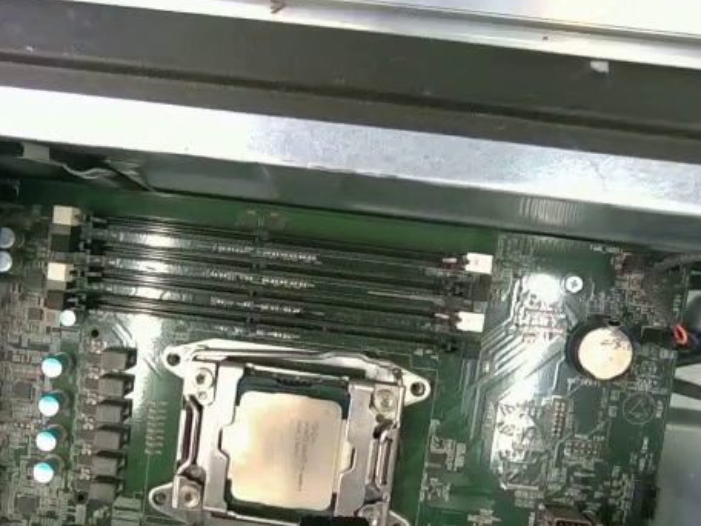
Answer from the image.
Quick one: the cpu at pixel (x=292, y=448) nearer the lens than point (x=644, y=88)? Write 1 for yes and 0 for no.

0

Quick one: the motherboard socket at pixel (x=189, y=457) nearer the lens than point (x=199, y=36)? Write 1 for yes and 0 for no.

0

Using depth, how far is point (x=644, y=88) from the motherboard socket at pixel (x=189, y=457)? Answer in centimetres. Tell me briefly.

Straight-line distance, point (x=644, y=88) to the motherboard socket at pixel (x=189, y=457): 19.8 cm.

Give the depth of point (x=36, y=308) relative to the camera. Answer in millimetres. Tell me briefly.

Along the camera's viewing axis, point (x=36, y=308) is 227 mm out.

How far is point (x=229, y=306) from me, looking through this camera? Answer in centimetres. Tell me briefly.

The distance from the camera to point (x=229, y=306) is 23.0 cm.

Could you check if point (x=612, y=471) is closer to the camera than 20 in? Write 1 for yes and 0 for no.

1

